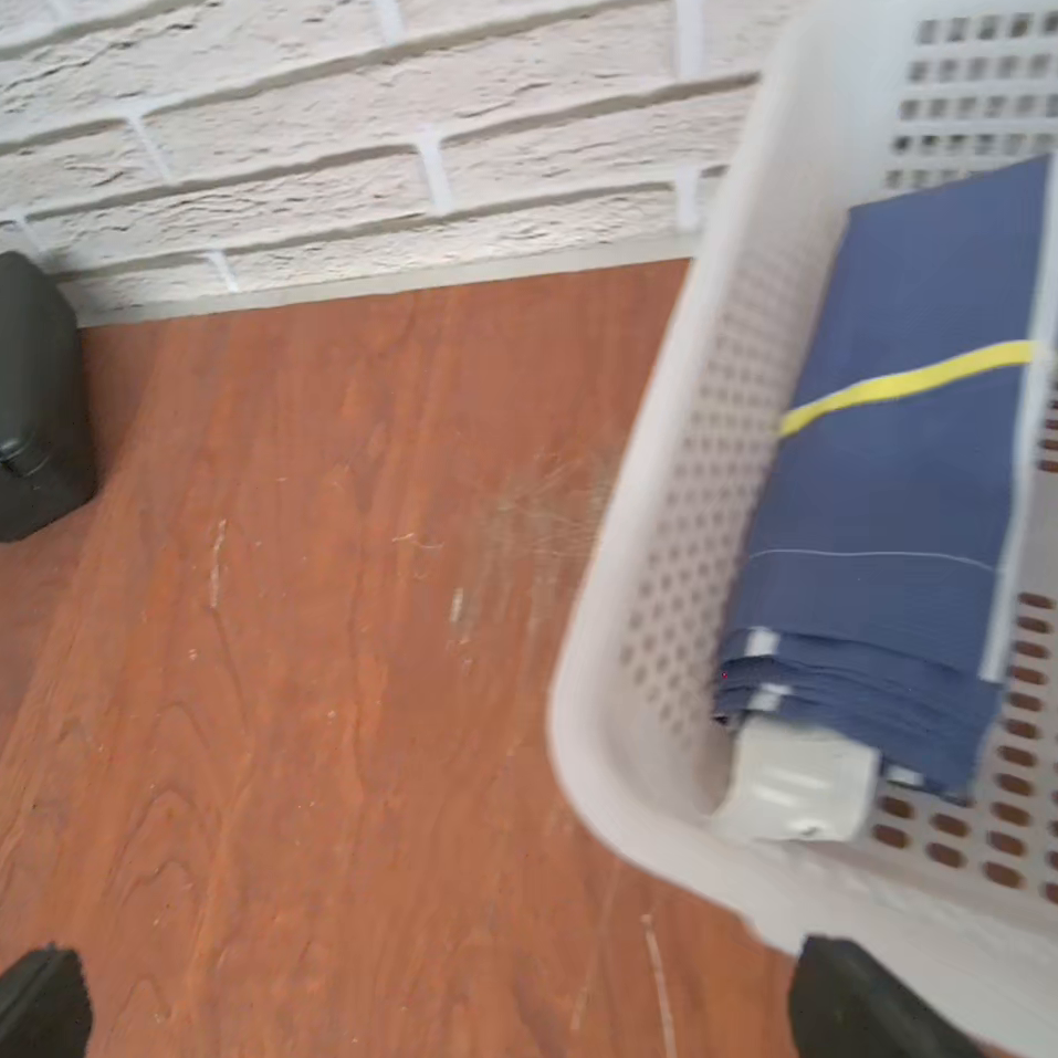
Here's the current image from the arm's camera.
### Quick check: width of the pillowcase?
9.0 cm

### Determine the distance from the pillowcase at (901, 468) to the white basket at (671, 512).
8.7 cm

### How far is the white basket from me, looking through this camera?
23.9 cm

